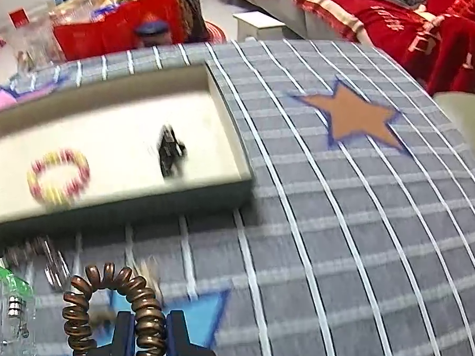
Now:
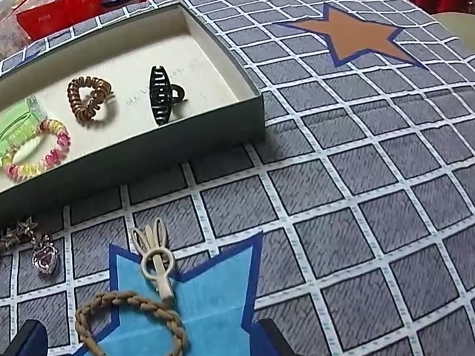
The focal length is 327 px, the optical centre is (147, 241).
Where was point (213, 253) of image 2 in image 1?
[190, 291]
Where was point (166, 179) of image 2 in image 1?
[164, 224]
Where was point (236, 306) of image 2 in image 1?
[201, 339]
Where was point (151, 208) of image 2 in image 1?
[148, 246]
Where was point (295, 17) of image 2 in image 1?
[306, 91]
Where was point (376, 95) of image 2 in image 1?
[355, 178]
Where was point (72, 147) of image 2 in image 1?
[91, 182]
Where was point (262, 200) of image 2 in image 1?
[237, 257]
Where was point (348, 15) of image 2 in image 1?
[355, 94]
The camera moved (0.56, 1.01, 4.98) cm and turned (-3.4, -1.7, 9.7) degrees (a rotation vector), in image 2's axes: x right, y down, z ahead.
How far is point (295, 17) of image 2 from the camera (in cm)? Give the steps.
Match in image 1: (306, 91)
Lens distortion: too large to triangulate
Estimated depth ≈ 27.1 cm
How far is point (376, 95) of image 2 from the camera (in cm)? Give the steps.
Match in image 1: (355, 178)
Lens distortion: too large to triangulate
Estimated depth ≈ 18.8 cm
